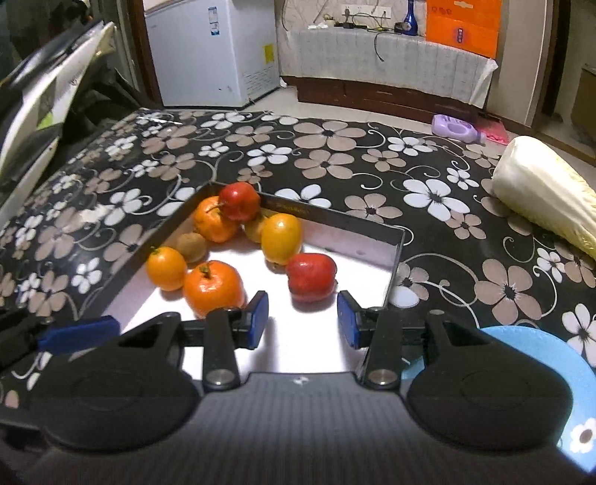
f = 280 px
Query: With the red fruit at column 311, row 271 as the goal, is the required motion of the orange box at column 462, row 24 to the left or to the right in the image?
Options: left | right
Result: left
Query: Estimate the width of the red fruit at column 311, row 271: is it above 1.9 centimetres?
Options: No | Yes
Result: Yes
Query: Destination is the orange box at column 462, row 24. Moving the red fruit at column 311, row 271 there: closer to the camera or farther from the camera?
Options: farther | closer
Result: farther
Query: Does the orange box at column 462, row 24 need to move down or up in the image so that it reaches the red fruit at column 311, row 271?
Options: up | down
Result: down
